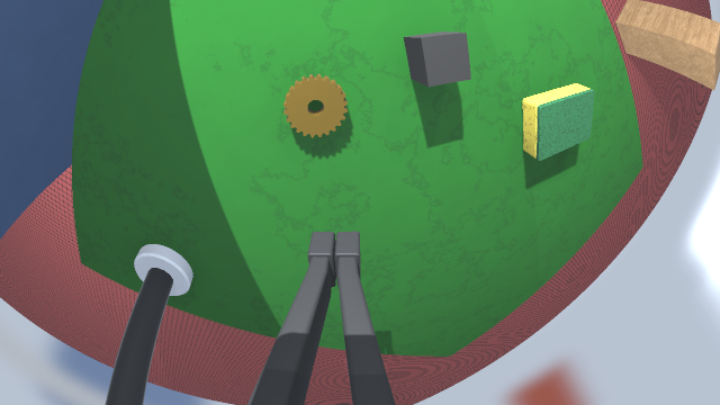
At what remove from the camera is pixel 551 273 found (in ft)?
1.74

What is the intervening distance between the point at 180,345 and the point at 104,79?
246.5 centimetres

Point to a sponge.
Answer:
(557, 119)

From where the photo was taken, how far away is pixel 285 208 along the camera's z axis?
11.27 inches

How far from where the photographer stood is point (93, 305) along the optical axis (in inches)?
51.43

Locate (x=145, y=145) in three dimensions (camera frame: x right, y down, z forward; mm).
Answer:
(-221, -59, 209)

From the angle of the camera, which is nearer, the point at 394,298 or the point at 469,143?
the point at 469,143

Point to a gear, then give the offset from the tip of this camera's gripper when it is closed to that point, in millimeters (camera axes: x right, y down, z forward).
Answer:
[317,117], offset (-26, -93, 105)

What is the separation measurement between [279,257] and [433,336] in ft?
1.45

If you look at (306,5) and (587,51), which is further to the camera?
(587,51)

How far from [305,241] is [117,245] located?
28.4 centimetres

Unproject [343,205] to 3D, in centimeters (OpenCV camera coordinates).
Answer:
(-1.8, 0.3, 29.8)

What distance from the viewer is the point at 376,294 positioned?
0.41 meters

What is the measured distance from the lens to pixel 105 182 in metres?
0.21

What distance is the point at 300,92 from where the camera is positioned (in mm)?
205

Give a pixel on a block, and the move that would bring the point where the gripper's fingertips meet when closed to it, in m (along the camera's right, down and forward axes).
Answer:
(438, 57), offset (0.071, -0.134, 0.068)

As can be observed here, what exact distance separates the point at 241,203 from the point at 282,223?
5.3cm

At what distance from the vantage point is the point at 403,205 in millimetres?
313

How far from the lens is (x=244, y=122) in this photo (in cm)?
22.4
